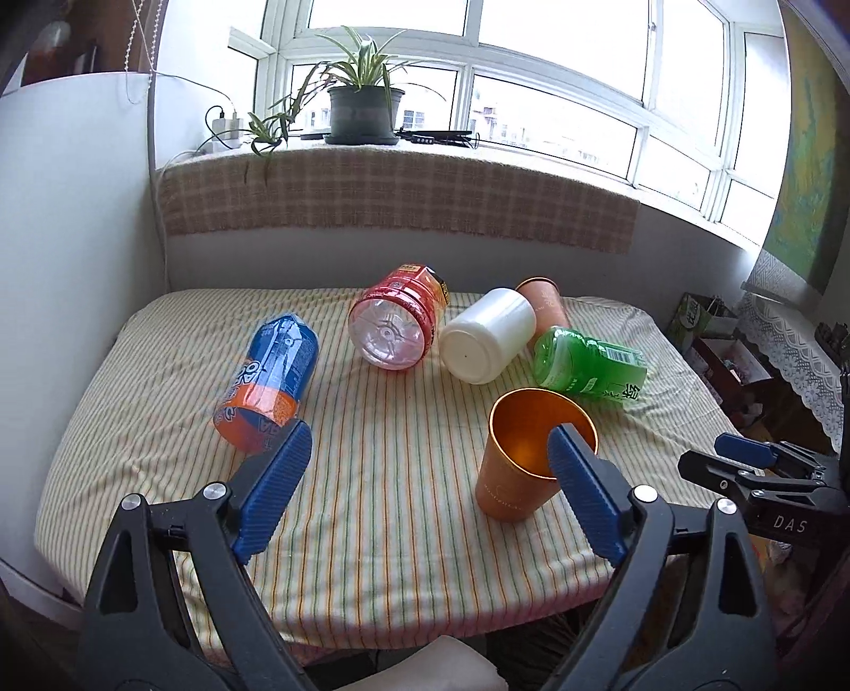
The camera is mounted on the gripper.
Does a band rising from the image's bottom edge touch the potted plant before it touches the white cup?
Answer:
no
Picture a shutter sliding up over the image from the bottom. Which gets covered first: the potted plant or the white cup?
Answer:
the white cup
